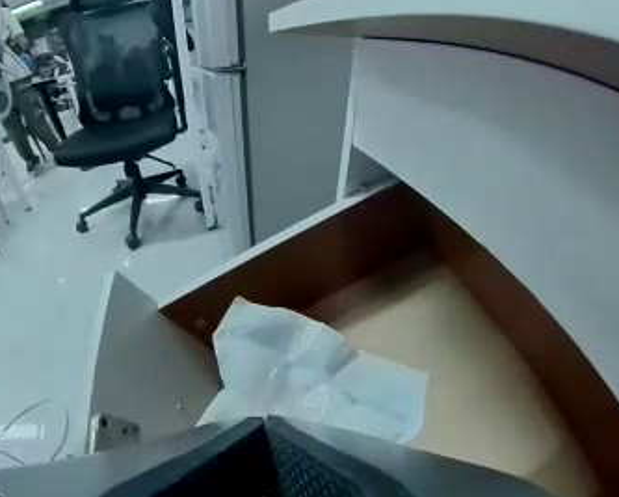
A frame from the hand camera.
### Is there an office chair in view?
Yes, a black one.

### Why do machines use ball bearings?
They reduce friction between moving parts so they turn smoothly.

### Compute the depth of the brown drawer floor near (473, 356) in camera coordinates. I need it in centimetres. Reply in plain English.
Maybe 21.1 cm.

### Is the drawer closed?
No, it's open.

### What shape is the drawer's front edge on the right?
Curved, like an arc.

